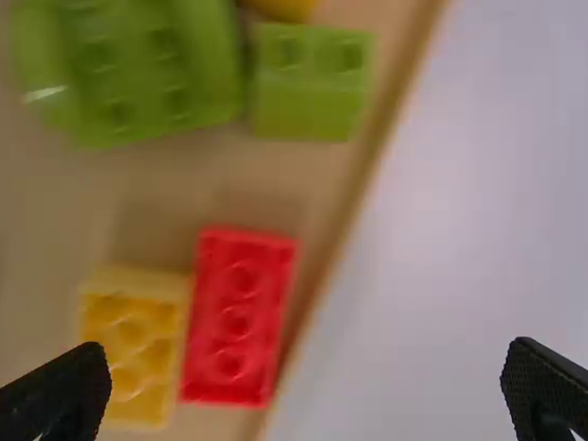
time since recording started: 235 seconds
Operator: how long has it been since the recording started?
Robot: 235 seconds
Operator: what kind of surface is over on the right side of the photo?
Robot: it's a plain, pale whitish-grey surface with nothing on it.
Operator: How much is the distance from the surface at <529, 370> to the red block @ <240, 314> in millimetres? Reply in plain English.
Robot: About 95 mm.
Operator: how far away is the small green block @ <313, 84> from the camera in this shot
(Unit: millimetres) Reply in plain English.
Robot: 119 mm from the camera.
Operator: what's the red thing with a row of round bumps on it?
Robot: a toy building block
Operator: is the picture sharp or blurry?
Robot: it's pretty blurry, with soft edges all over.
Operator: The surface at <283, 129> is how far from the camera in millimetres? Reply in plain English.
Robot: Close to 132 mm.
